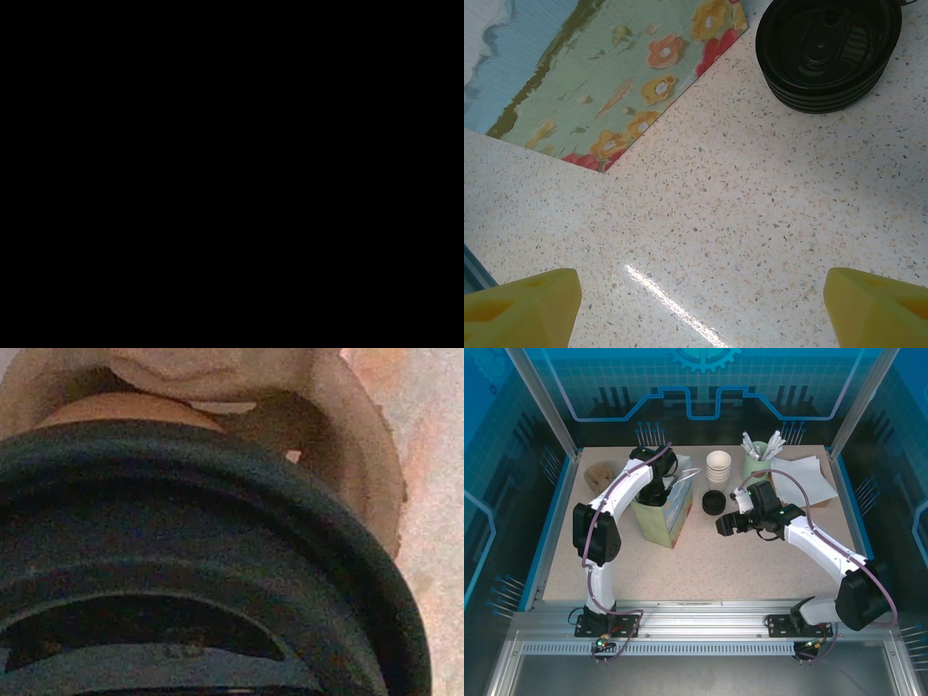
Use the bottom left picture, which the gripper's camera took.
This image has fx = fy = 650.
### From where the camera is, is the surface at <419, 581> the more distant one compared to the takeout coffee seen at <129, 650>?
yes

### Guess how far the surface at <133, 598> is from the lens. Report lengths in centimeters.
6.8 cm

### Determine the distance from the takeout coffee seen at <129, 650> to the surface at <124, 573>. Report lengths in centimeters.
0.9 cm

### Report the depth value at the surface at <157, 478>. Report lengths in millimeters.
76 mm

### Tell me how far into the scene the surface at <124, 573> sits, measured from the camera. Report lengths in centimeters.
6.6 cm

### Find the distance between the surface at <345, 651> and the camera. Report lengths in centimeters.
7.4 cm

